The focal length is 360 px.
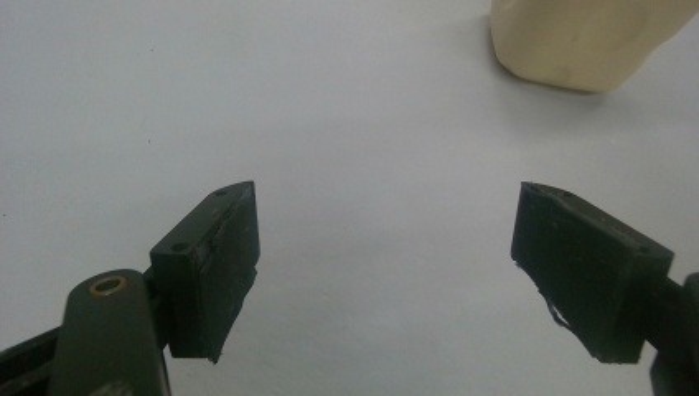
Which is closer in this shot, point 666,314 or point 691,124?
point 666,314

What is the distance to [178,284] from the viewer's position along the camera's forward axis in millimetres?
65

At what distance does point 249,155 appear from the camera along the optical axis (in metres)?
0.170

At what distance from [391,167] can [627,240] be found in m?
0.118

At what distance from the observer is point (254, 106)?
0.186 meters

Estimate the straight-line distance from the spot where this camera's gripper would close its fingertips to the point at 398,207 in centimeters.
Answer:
5.7

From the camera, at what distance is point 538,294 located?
0.152 meters

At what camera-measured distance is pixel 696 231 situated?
18.2 cm

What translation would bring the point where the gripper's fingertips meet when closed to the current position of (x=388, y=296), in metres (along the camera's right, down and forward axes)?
(0.006, 0.038, 0.033)

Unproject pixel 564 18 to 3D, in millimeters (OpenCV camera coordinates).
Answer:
(109, -91, 180)

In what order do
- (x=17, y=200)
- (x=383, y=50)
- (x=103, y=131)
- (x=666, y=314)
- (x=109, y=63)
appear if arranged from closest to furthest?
(x=666, y=314) < (x=17, y=200) < (x=103, y=131) < (x=109, y=63) < (x=383, y=50)

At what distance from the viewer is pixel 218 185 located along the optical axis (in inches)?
6.33

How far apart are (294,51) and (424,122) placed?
8.8 cm

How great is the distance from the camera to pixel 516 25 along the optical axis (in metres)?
0.202

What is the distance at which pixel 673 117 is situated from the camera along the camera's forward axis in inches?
8.93

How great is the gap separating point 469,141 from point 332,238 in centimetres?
9.5

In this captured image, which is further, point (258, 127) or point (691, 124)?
point (691, 124)

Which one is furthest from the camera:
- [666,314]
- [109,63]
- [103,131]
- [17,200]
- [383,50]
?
[383,50]

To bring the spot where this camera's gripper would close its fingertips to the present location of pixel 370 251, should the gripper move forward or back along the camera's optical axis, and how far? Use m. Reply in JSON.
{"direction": "forward", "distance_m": 0.042}

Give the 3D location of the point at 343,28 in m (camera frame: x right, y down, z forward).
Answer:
(-0.004, -0.108, 0.228)

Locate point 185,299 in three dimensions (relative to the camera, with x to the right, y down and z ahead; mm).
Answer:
(-30, 19, 65)

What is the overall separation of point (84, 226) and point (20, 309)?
34 mm

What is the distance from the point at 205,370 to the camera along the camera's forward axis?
123 millimetres

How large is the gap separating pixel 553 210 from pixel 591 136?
0.526 feet

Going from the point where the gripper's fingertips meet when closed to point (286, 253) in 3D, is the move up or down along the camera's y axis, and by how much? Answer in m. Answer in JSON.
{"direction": "down", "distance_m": 0.021}

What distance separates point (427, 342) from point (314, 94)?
5.34 inches

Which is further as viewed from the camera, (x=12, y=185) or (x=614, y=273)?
(x=12, y=185)
